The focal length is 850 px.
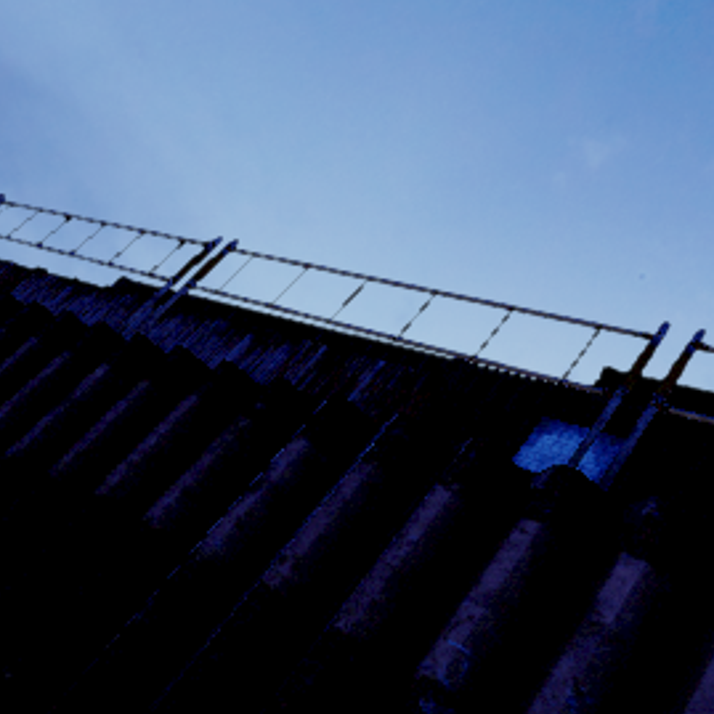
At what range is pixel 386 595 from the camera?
3.86 meters

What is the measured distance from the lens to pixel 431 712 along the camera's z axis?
3367 millimetres

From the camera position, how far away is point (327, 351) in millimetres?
9580

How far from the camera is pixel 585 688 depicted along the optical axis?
323cm

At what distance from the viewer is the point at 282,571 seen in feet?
13.6

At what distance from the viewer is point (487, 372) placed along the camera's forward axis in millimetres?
8467

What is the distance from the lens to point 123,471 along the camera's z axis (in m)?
5.13

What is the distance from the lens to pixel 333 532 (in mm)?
4267

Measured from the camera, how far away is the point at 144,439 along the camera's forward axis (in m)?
5.30
